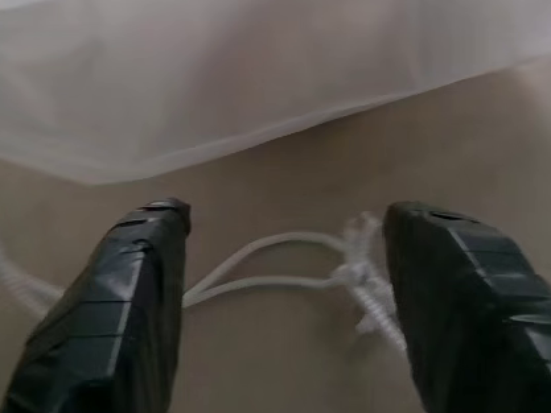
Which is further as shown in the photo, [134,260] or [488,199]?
[488,199]

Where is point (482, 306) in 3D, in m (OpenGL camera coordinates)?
(0.025, -0.012, -0.067)

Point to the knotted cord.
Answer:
(266,261)

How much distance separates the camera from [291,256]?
168 millimetres

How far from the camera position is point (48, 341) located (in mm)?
59

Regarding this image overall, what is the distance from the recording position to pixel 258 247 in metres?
0.169

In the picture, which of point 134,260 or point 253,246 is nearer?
point 134,260

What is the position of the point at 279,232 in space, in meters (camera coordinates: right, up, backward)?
(0.001, -0.008, -0.173)

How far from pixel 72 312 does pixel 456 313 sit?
5.0cm

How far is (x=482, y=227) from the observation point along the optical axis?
0.263 ft

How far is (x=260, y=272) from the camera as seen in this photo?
165 millimetres

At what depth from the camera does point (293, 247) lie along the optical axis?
170mm

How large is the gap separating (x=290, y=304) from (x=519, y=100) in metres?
0.120

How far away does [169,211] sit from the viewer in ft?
0.293

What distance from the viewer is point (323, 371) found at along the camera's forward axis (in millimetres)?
136

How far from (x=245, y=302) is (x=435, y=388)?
0.084m

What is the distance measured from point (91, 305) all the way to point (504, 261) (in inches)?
2.11
